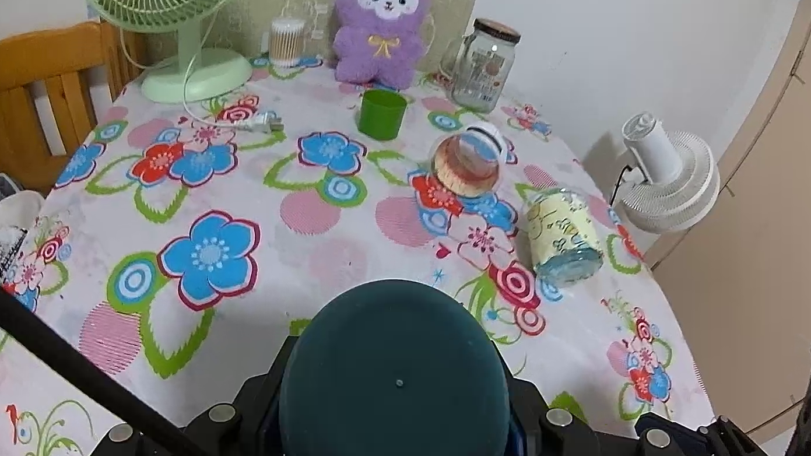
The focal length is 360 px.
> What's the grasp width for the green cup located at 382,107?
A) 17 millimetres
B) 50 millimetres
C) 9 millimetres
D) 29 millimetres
B) 50 millimetres
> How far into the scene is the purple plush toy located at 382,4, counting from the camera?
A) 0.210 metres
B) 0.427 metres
B) 0.427 metres
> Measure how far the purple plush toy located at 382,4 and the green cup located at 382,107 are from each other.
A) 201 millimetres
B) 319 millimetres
A) 201 millimetres
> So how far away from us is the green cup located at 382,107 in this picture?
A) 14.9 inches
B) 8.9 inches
A) 14.9 inches
